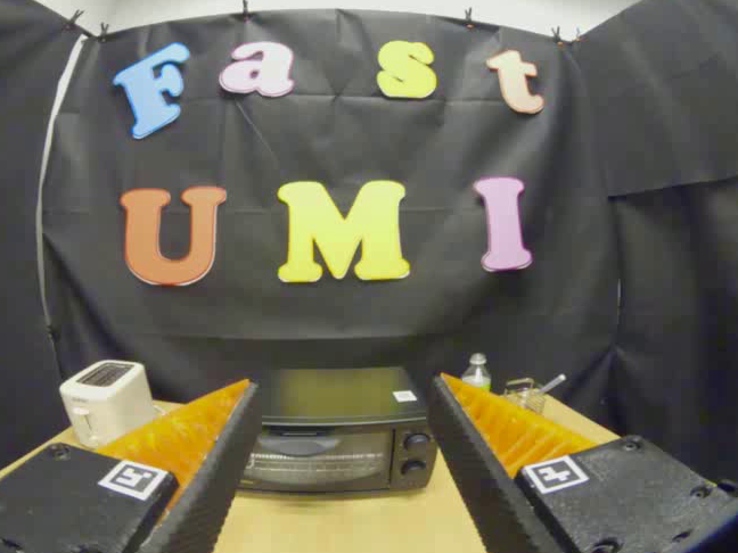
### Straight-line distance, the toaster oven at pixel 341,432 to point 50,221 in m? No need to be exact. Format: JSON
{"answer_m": 1.08}

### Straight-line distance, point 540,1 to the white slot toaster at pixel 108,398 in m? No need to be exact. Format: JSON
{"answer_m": 2.24}

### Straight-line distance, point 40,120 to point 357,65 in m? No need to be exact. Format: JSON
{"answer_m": 1.11}

